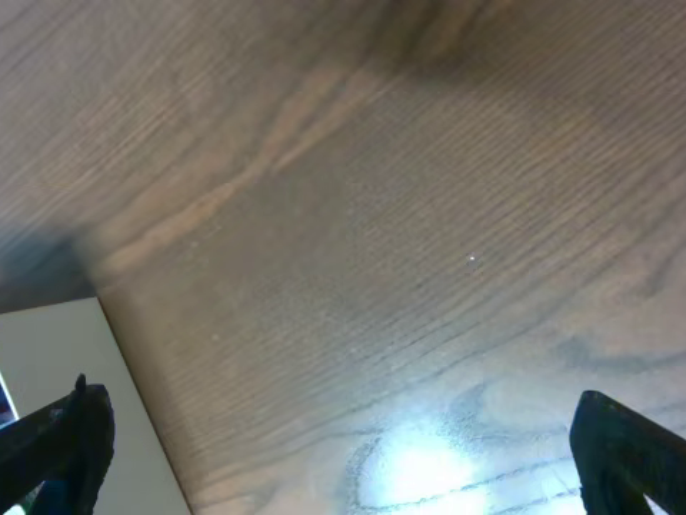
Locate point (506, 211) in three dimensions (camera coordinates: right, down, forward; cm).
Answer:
(9.4, -2.7, 26.8)

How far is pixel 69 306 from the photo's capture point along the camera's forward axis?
0.322 meters

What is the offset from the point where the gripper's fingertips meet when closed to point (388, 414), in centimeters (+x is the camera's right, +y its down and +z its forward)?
(2.9, 6.5, 19.9)

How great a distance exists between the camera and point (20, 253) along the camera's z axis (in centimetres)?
37.0

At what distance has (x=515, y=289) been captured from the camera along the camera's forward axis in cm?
26.9

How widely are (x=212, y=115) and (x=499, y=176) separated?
19.3 cm

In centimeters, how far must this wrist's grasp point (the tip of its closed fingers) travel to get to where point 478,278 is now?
19.7

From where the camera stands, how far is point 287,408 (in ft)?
1.026

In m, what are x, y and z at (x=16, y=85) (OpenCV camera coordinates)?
(-0.259, -0.137, 0.363)

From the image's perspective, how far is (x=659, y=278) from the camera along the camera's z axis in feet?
0.814

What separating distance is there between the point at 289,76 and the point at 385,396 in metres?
0.214

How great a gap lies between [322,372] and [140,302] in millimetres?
146

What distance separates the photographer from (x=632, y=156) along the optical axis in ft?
0.814

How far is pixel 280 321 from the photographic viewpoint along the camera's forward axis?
0.310m

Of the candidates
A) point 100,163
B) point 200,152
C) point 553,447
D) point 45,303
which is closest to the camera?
point 553,447

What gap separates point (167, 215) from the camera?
1.083ft

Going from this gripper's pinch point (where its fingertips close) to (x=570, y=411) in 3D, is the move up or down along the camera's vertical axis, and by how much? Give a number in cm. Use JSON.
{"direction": "down", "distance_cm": 5.3}

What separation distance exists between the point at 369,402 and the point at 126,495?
0.558ft

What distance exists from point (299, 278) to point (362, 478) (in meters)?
0.136

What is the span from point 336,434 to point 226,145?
20.6cm

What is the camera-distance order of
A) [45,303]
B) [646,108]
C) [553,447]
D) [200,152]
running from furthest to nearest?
[45,303] > [200,152] > [553,447] > [646,108]

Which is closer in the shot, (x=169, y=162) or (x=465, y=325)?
(x=465, y=325)

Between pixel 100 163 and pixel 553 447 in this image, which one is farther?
pixel 100 163

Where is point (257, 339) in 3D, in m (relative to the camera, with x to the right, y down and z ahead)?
(-0.058, 0.056, 0.316)

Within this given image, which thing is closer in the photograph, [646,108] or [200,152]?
[646,108]

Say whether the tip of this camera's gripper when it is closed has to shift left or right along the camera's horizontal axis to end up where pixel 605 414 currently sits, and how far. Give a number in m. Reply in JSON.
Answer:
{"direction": "right", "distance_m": 0.048}

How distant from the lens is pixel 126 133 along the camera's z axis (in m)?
0.336
